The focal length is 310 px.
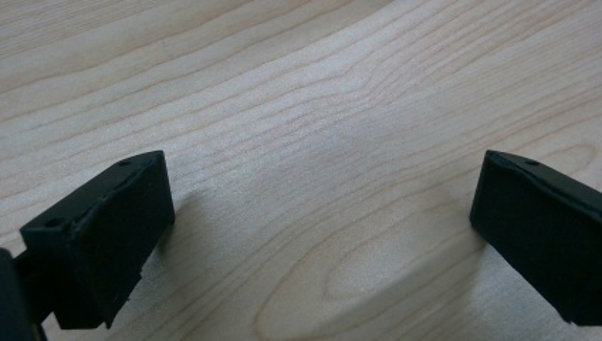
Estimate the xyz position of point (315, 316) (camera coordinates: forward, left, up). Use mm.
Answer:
(88, -4, -42)

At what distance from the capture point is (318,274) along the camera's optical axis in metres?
0.09

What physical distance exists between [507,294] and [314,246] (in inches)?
2.32

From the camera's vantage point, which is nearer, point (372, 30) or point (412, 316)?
point (412, 316)

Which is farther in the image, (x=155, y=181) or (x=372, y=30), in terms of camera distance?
(x=372, y=30)

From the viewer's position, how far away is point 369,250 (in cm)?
9.5

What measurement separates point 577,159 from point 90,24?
19.3 centimetres

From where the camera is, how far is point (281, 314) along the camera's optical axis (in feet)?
0.29

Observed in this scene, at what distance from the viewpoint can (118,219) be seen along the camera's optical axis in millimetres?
63

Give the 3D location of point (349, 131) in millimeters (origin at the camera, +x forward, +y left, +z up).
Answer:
(110, -17, 14)

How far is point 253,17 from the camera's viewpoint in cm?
12.9

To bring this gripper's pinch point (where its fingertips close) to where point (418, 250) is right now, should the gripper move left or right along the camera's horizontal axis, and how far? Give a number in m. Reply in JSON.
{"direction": "right", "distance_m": 0.026}

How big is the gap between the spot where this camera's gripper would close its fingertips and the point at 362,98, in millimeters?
32

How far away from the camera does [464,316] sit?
8.9cm

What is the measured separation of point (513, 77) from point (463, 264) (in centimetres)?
7.8

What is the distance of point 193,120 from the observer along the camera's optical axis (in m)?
0.11

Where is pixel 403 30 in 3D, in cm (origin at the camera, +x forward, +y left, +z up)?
(12.8, -4.3, 5.9)

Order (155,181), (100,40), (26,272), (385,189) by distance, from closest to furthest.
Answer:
(26,272)
(155,181)
(385,189)
(100,40)

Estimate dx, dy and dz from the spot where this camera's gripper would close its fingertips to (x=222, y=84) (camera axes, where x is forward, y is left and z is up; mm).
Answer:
(4, 40, 34)

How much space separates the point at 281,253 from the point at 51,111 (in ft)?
0.32

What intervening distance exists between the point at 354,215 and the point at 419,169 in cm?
2.8

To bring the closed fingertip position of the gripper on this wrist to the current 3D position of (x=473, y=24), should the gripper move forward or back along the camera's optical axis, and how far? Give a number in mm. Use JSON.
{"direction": "forward", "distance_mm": 19}

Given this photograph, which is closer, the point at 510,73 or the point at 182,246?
the point at 182,246

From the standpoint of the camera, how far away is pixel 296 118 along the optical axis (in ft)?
0.37

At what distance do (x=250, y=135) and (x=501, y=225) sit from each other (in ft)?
0.26

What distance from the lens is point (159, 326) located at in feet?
0.28

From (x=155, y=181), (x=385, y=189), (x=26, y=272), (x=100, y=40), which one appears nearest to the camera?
(x=26, y=272)
